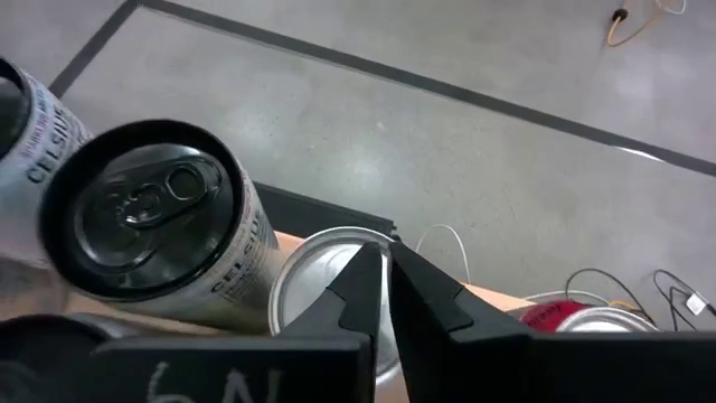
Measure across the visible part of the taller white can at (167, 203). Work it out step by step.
True size: about 5.6 cm
Opposite edges: (147, 315), (182, 124)
Size in pixels = sqrt((182 - 147)^2 + (315 - 124)^2) = 194 px
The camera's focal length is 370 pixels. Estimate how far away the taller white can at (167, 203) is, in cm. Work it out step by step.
Depth = focal length * true size / size in pixels = 370 * 5.6 / 194 = 10.7 cm
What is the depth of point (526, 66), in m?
1.68
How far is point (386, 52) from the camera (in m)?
1.64
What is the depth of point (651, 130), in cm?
158.8
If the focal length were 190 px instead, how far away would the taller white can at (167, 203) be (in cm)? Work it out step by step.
Depth = focal length * true size / size in pixels = 190 * 5.6 / 194 = 5.5 cm
